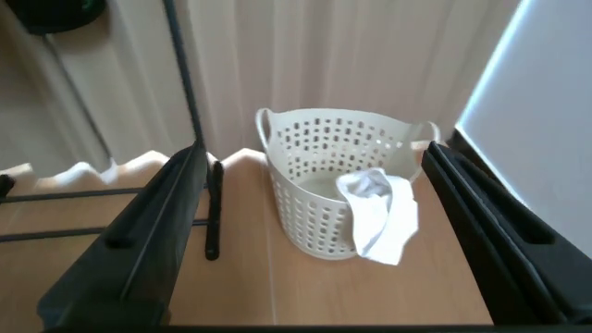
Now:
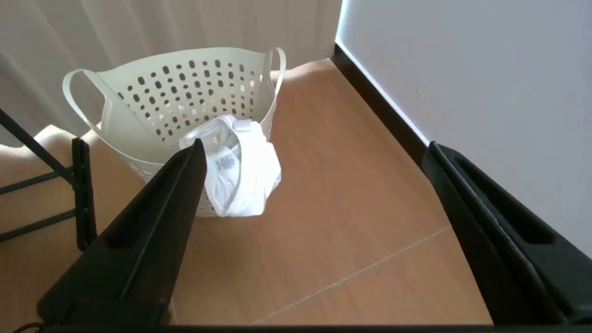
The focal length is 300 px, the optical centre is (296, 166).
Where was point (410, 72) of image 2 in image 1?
[538, 167]
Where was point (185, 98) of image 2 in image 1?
[321, 148]
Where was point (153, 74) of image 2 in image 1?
[306, 122]
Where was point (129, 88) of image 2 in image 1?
[287, 129]
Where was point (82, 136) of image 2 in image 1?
[221, 160]
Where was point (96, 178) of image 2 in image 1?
[226, 197]
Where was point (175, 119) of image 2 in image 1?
[306, 164]
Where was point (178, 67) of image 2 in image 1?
[327, 121]
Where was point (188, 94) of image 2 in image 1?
[324, 145]
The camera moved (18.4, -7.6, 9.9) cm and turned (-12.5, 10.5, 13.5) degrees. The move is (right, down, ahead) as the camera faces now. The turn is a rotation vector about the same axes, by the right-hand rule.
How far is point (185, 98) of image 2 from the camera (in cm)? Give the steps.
In image 1: (321, 148)
Lens distortion: small
With the camera's turn undone = (321, 148) rotated by (12.5, -10.5, -13.5) degrees = (253, 82)
Shift in x = 253 - 185 = 68 px
Pixels from centre = 253 - 296 = -43 px
Depth = (focal length × move right - pixels from centre × move ahead) / shift = (300 × 18.4 - (-43) × 9.9) / 68 = (5520 - (-425.7)) / 68 = 5945.7 / 68 = 87.4 cm
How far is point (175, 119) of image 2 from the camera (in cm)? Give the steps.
In image 1: (306, 164)
Lens distortion: small
With the camera's turn undone = (306, 164) rotated by (12.5, -10.5, -13.5) degrees = (242, 102)
Shift in x = 242 - 175 = 67 px
Pixels from centre = 242 - 296 = -54 px
Depth = (focal length × move right - pixels from centre × move ahead) / shift = (300 × 18.4 - (-54) × 9.9) / 67 = (5520 - (-534.6)) / 67 = 6054.6 / 67 = 90.4 cm
